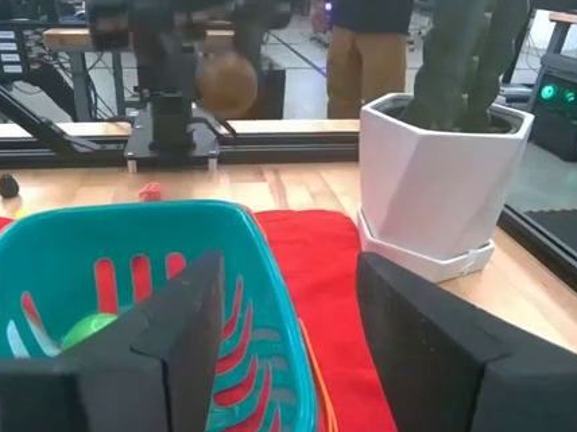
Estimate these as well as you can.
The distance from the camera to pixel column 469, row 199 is 37.6 cm.
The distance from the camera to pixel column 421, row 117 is 38.7 cm.
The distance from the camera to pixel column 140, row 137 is 60.7 cm.
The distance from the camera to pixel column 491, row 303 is 39.4 cm.
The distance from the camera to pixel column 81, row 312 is 31.4 cm.
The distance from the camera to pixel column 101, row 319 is 26.8 cm.
